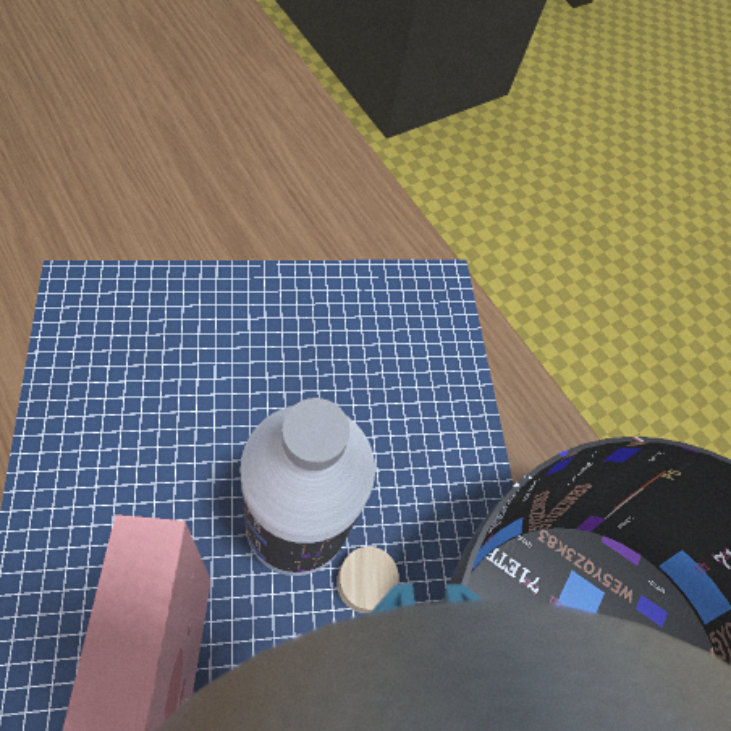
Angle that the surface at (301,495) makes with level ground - 59°
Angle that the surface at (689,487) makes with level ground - 83°
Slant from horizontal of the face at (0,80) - 0°
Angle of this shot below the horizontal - 63°
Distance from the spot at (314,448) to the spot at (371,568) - 6.6 in
